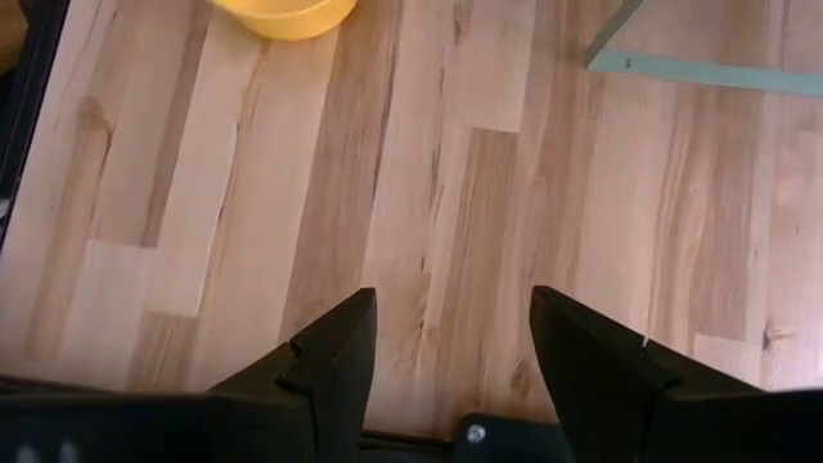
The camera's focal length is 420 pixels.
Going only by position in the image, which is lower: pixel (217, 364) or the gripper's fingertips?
Pixel (217, 364) is lower in the image.
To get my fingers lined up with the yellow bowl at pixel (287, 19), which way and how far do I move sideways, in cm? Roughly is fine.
For the fingers to line up with the yellow bowl at pixel (287, 19), the hand should shift 9 centimetres left.
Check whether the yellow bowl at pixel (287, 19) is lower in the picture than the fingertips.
No.
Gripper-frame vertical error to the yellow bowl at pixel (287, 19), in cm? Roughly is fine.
The up/down offset of the yellow bowl at pixel (287, 19) from the tool axis, in the gripper frame, is 9 centimetres up.
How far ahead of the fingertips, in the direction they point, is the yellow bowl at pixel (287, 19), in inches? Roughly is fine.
Only counting the approach direction, the yellow bowl at pixel (287, 19) is forward of the fingertip plane by 7 inches.
